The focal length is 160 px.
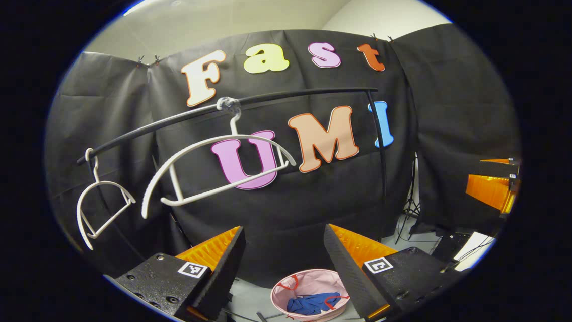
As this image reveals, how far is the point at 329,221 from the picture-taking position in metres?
0.785

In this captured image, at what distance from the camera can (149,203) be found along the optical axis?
20.78 inches

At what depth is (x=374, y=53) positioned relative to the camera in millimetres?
732

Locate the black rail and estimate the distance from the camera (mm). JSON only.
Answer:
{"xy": [269, 97], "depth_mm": 332}

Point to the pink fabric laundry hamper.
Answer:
(281, 296)

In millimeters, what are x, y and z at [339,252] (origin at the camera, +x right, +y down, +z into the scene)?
(40, 78, 97)

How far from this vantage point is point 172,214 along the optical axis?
0.666 metres

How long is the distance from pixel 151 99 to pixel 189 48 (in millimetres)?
444

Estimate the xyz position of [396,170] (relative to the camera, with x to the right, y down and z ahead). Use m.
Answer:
(0.621, 0.066, 0.755)

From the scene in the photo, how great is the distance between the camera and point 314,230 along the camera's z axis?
77.9 centimetres

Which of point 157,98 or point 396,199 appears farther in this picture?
point 396,199

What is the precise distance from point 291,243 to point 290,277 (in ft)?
0.836

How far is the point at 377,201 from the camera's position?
787 mm

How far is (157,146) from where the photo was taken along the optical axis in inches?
25.44

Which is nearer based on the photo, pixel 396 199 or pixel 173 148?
pixel 173 148

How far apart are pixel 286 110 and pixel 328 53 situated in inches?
20.24

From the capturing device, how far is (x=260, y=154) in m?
0.745

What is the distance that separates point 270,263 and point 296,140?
2.563 feet
